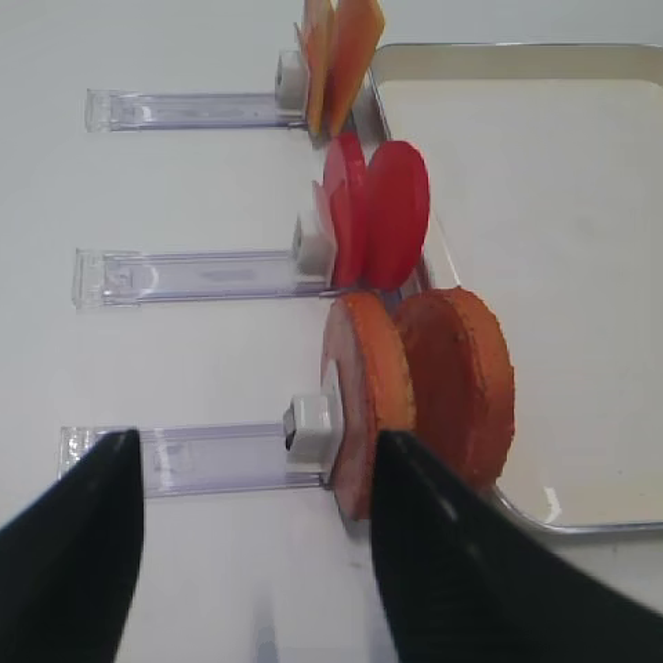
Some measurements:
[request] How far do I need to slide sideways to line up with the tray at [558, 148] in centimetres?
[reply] right 21.6
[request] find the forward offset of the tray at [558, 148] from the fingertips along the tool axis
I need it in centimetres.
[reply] 37.8
